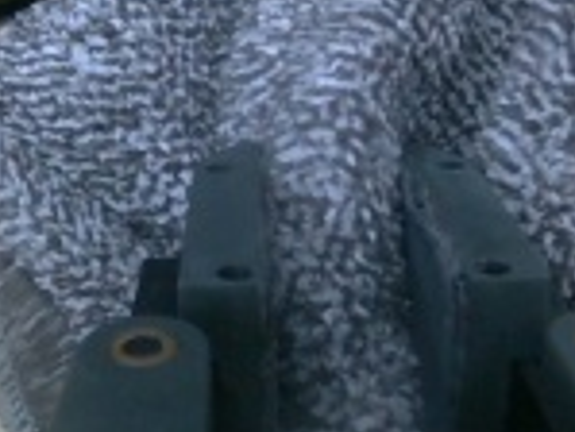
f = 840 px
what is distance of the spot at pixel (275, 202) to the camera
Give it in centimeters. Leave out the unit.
8.8
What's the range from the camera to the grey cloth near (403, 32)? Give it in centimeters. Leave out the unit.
9.1
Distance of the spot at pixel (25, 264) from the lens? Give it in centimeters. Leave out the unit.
9.7
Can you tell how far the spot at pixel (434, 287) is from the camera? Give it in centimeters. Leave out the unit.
7.7
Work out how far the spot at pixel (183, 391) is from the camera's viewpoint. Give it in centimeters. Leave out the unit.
6.3
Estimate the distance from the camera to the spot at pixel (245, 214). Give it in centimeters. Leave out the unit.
8.0
